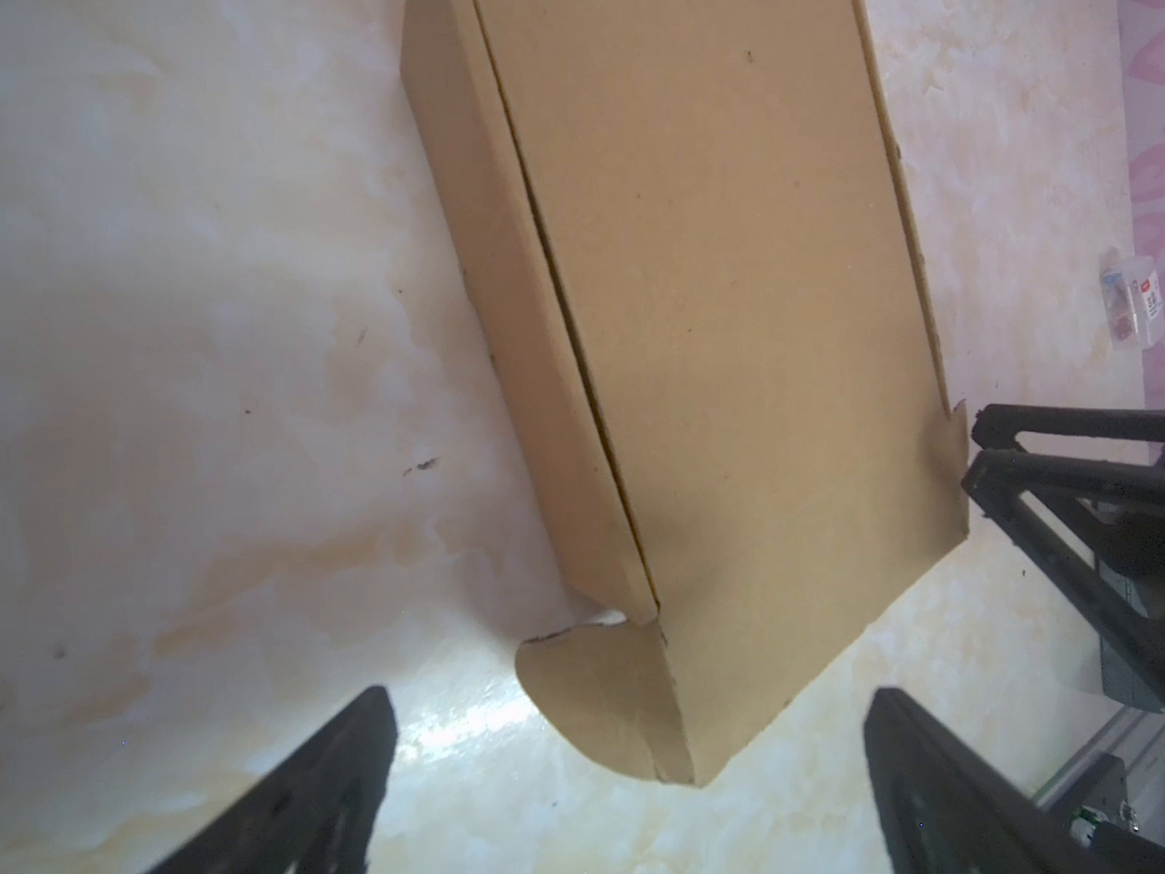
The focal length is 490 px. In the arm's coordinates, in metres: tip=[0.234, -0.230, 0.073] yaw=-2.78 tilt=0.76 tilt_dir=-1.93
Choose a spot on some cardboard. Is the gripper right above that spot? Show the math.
Cardboard: pixel (658, 156)
Going straight down, the gripper lands at: (508, 629)
Gap right in the picture ≈ 0.019 m
Gap up in the picture ≈ 0.119 m
Picture right, in the arm's axes = (cos(yaw), sin(yaw)) = (cos(-2.78), sin(-2.78)) = (-0.935, -0.354)
Picture up, in the arm's axes = (-sin(yaw), cos(yaw)) = (0.354, -0.935)
Move = gap right × picture right + gap up × picture up = 0.019 × (-0.935, -0.354) + 0.119 × (0.354, -0.935) = (0.024, -0.118) m
Target = tip + move = (0.234, -0.230) + (0.024, -0.118) = (0.258, -0.348) m
Distance to move = √(0.024² + (-0.118)²) = 0.120 m
Lined up (within 0.02 m)? 0.120 ≥ 0.02, so no
